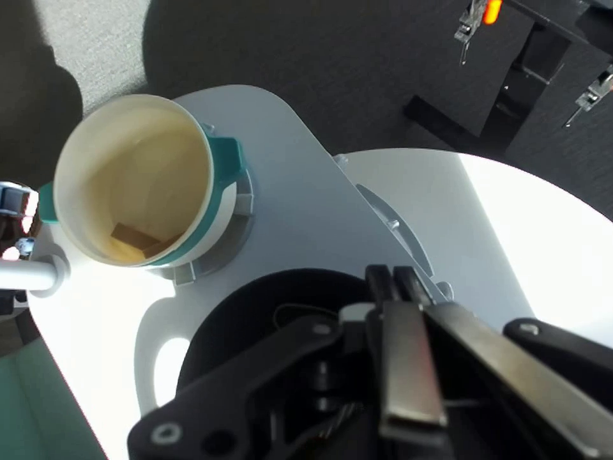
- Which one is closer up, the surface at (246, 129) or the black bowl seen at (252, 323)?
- The black bowl seen at (252, 323).
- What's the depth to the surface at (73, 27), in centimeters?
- 193.0 centimeters.
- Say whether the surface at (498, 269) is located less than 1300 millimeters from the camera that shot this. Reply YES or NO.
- YES.
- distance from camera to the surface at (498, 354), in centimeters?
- 10.1 centimeters.
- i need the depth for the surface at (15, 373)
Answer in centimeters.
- 131.7 centimeters.
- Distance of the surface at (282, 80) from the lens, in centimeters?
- 172.3 centimeters.
